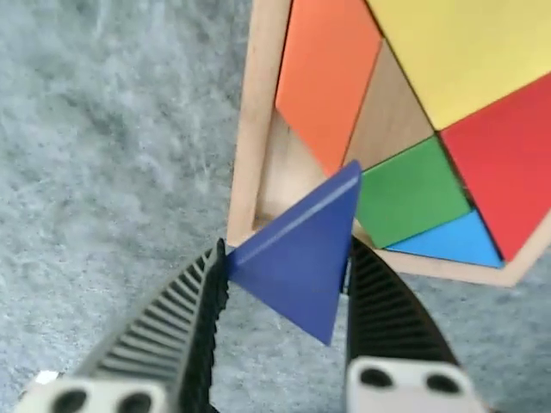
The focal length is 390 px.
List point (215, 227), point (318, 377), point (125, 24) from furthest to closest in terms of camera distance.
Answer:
point (318, 377) > point (215, 227) > point (125, 24)

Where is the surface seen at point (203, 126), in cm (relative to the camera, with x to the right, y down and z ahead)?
(-2.0, -2.5, 12.7)

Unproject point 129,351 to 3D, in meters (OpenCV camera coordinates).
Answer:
(-0.029, 0.032, 0.084)

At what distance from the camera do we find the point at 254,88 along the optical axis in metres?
0.115

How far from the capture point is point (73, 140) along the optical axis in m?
0.145

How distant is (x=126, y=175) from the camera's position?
0.493ft

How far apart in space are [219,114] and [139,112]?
0.091 ft

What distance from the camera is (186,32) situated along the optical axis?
4.25 inches

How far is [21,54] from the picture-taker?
12.6 cm

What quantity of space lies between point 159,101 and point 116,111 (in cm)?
1.7

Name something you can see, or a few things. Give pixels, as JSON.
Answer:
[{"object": "dark blue triangle", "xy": [301, 259]}]

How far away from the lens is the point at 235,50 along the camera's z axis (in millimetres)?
109

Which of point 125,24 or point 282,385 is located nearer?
point 125,24

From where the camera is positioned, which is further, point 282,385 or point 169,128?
point 282,385

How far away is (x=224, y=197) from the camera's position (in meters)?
0.147

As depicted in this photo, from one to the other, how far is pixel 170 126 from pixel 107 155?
0.032 meters

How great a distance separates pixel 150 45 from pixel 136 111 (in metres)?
0.024

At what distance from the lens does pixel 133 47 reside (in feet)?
0.375
